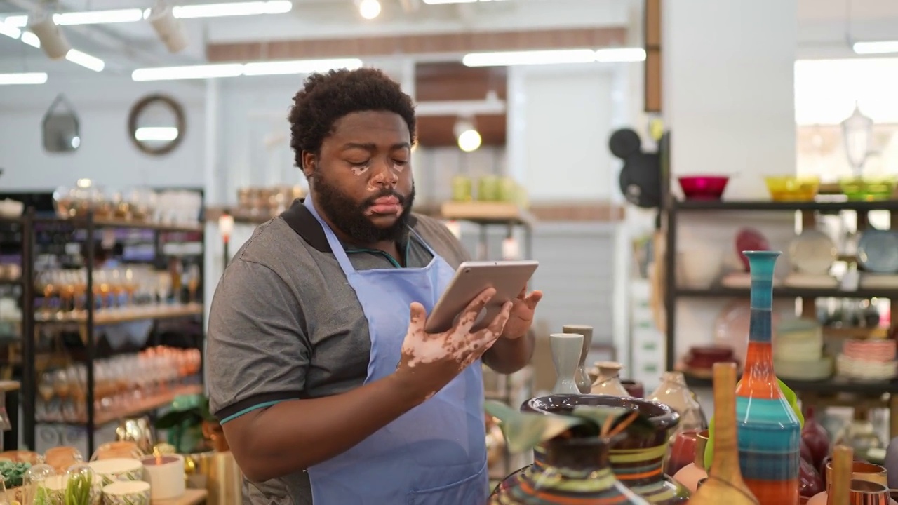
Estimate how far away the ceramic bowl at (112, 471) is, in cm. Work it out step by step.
Edge pixels: (94, 473), (142, 466)
Actual span ≈ 14.3 cm
Span in the image = √((142 − 94)² + (473 − 466)²) = 49 px
Focal length ≈ 750 px
Depth = focal length × actual span ÷ span in the image = 750 × 14.3 ÷ 49 = 218.9 cm
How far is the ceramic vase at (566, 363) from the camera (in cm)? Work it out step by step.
Edge pixels: (566, 333), (567, 394)
Actual span ≈ 13.1 cm
Span in the image = √((567 − 566)² + (394 − 333)²) = 61 px
Depth = focal length × actual span ÷ span in the image = 750 × 13.1 ÷ 61 = 161.1 cm
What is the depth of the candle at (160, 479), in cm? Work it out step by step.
Edge pixels: (163, 454), (163, 499)
Actual span ≈ 13.8 cm
Span in the image = 499 − 454 = 45 px
Depth = focal length × actual span ÷ span in the image = 750 × 13.8 ÷ 45 = 230.0 cm
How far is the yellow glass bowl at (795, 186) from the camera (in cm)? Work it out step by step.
Edge pixels: (766, 185), (819, 185)
Actual span ≈ 27.3 cm
Span in the image = 819 − 766 = 53 px
Depth = focal length × actual span ÷ span in the image = 750 × 27.3 ÷ 53 = 386.3 cm
